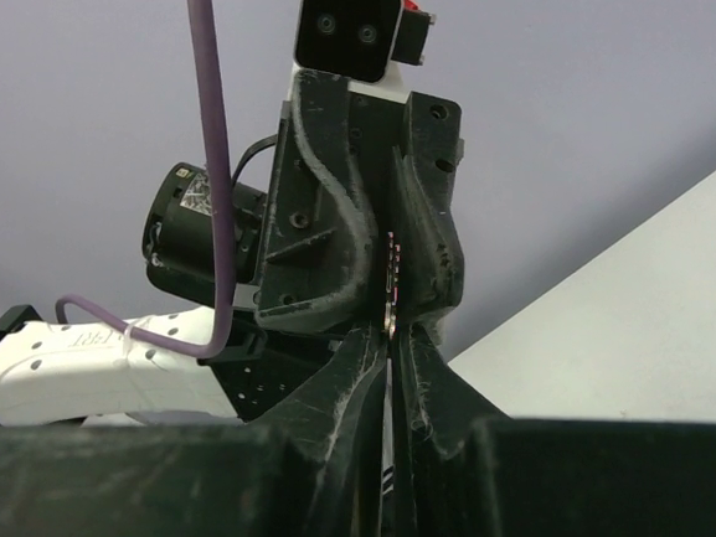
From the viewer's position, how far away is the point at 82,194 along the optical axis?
2.064 ft

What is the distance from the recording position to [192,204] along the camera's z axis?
276 mm

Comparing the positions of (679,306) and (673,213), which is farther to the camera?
(673,213)

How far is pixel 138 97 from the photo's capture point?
58.7cm

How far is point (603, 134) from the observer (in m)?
0.648

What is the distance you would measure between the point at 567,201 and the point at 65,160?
23.54 inches

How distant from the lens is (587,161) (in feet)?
2.170

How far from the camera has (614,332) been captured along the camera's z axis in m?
0.571

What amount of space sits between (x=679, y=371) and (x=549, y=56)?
370mm

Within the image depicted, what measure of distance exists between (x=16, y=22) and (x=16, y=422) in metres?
0.393

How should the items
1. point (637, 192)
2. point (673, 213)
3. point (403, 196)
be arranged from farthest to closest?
point (637, 192), point (673, 213), point (403, 196)

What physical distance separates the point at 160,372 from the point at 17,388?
108mm

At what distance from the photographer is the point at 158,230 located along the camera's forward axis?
0.910 ft

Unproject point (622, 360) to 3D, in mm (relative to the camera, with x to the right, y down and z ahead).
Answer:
(276, 96, 540)

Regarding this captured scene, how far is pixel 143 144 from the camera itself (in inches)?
23.96

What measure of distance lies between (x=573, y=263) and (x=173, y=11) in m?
0.572

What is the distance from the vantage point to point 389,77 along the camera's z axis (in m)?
0.254

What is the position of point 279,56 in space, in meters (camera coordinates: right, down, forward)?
(-0.082, -0.225, 0.579)

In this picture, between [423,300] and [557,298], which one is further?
[557,298]

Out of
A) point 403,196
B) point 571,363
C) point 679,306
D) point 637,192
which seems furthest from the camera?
point 637,192

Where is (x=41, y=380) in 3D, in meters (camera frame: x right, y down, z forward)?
(-0.207, 0.073, 0.367)

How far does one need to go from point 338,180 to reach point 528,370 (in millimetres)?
516

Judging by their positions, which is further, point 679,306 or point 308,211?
point 679,306
